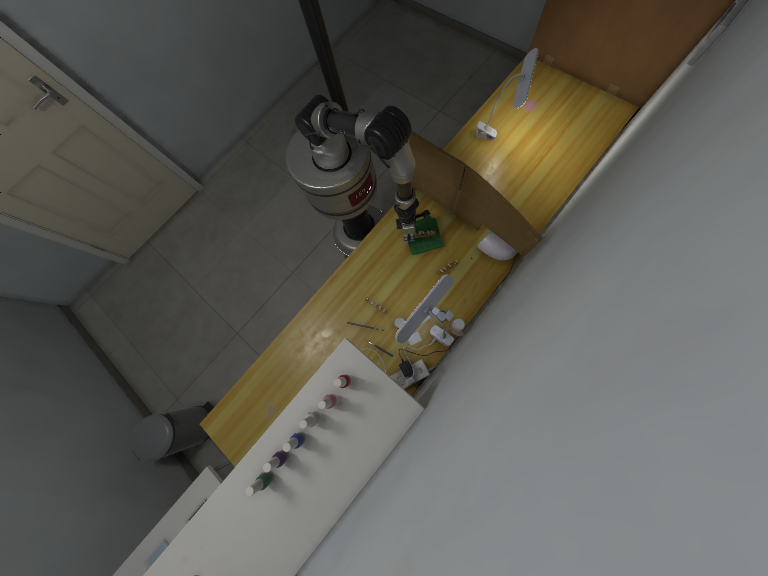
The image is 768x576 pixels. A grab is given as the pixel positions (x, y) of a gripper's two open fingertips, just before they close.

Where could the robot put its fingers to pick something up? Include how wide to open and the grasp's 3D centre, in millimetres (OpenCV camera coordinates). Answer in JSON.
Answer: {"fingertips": [[305, 408], [316, 432]], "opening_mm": 53, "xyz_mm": [-154, 276, 604]}

